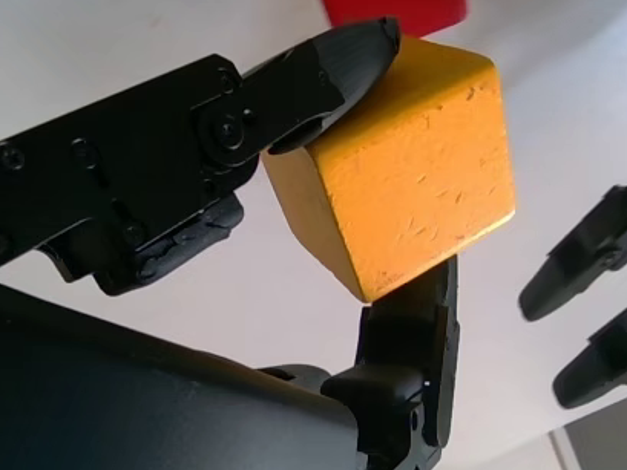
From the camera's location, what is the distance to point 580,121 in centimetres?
32.8

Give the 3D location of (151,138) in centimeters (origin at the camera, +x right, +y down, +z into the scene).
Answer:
(-2.3, -1.4, 8.5)

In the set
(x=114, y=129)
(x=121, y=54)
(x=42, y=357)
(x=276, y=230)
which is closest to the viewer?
(x=42, y=357)

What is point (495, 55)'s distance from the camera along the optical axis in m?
0.286

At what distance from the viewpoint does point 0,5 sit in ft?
0.762

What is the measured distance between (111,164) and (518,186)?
329 millimetres

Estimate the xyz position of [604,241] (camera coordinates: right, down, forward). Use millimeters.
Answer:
(129, 3, 268)

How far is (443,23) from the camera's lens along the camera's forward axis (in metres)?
0.203

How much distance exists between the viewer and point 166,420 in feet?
0.212

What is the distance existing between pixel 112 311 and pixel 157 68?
21.8 cm

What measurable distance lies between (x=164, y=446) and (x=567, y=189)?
1.186ft

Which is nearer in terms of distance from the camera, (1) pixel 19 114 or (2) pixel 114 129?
(2) pixel 114 129

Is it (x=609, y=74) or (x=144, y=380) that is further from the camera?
(x=609, y=74)

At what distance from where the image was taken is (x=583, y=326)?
1.792ft

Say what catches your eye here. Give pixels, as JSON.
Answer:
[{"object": "yellow painted wooden cube", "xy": [394, 169]}]

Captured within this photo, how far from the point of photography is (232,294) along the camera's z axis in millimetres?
427

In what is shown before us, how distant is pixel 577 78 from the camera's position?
0.304 m

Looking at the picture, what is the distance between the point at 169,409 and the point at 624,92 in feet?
1.050
